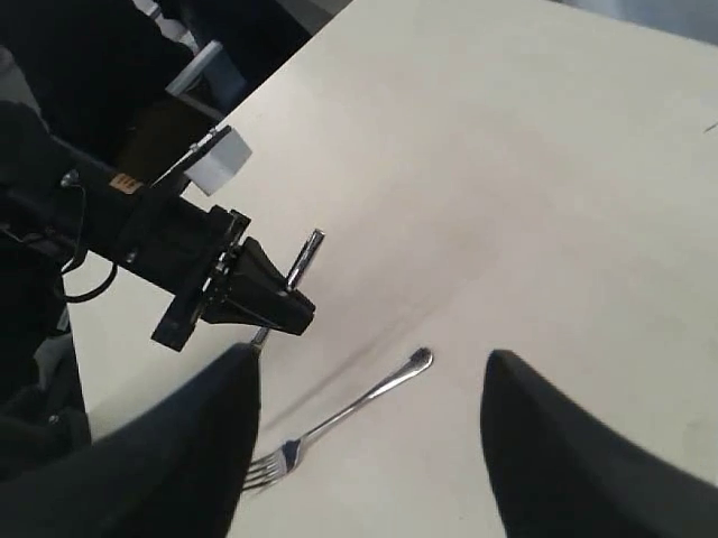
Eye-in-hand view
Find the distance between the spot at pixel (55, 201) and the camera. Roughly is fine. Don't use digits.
fifteen inches
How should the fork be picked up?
Grip it gently by the handle, keeping clear of the tines.
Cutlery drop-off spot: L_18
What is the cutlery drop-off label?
The cutlery drop-off label is L_18.
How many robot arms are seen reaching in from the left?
There is one robot arm reaching in from the left.
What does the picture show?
A black robot arm holds a thin metal object over a pale surface where a fork lies, with two blurry dark gripper fingers in the foreground.
